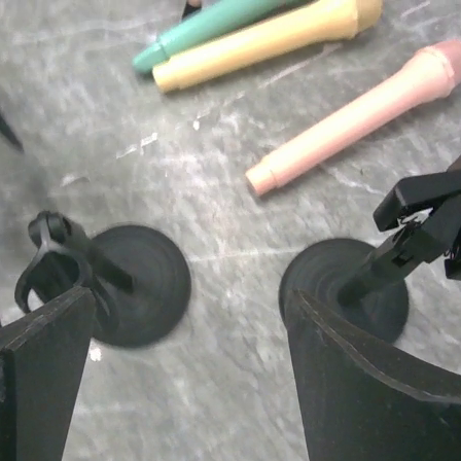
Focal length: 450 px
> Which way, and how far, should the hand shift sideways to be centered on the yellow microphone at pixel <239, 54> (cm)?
Right: 4.0 centimeters.
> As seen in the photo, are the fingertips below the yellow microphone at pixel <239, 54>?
Yes.
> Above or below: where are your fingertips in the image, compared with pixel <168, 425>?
Above.
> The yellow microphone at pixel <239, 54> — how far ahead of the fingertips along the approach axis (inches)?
About 13.8 inches.
